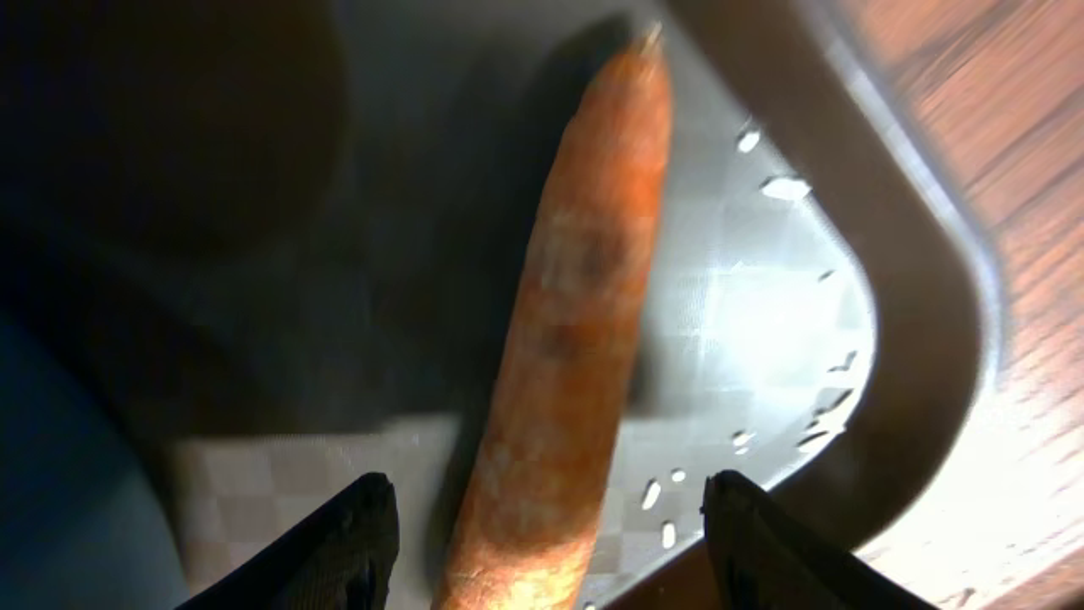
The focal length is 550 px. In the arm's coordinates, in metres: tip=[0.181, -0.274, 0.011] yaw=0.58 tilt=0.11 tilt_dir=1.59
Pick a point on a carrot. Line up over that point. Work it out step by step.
Carrot: pixel (525, 534)
Spot straight below the gripper: (540, 500)
Offset right in the image: about -0.003 m
Offset up in the image: about -0.003 m
Image right, in the arm's axes = (cos(yaw), sin(yaw)) = (cos(0.58), sin(0.58)) = (0.836, 0.548)
Image up, in the arm's axes = (-sin(yaw), cos(yaw)) = (-0.548, 0.836)
Move = offset right * image right + offset up * image up = -0.003 * (0.836, 0.548) + (-0.003) * (-0.548, 0.836) = (-0.001, -0.004) m
Goal = tip + move = (0.181, -0.274) + (-0.001, -0.004) = (0.180, -0.278) m
Distance to move = sqrt((-0.001)^2 + (-0.004)^2) = 0.004 m
Lined up before moving (within 0.02 m)? 0.004 < 0.02, so yes
